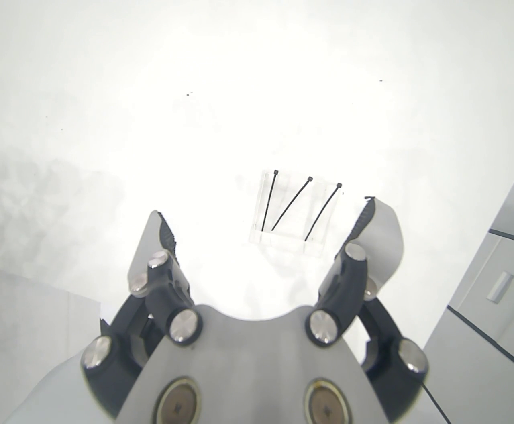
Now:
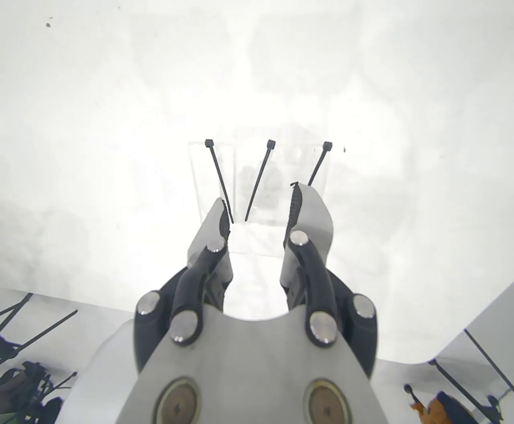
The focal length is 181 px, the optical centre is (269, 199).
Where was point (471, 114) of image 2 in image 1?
[409, 186]
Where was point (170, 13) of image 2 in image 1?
[264, 108]
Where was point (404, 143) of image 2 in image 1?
[377, 195]
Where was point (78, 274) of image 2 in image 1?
[100, 262]
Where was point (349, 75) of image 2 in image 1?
[350, 155]
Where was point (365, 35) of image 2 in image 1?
[359, 139]
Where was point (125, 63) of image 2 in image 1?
[229, 122]
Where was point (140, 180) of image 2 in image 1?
[203, 189]
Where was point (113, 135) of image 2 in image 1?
[200, 157]
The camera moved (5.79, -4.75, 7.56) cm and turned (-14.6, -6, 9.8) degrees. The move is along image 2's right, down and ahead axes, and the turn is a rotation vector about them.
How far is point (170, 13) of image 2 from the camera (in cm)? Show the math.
Same point in image 1: (264, 108)
Lens distortion: small
Corrected for the turn = (264, 108) rotated by (14.6, 6, -9.8) degrees = (261, 42)
Shift in x = 261 - 170 = 91 px
Pixels from centre = 261 - 269 = -8 px
Depth = (focal length · move right - pixels from centre · move ahead) / shift = (181 · 5.79 - (-8) · 7.56) / 91 = (1047.99 - (-60.48)) / 91 = 1108.47 / 91 = 12.2 cm
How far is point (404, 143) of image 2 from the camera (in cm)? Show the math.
Same point in image 1: (377, 195)
Lens distortion: small
Corrected for the turn = (377, 195) rotated by (14.6, 6, -9.8) degrees = (405, 123)
Shift in y = 123 - 143 = -20 px
Pixels from centre = 123 - 199 = -76 px
Depth = (focal length · move down - pixels from centre · move ahead) / shift = (181 · (-4.75) - (-76) · 7.56) / (-20) = (-859.75 - (-574.56)) / (-20) = -285.19 / (-20) = 14.3 cm
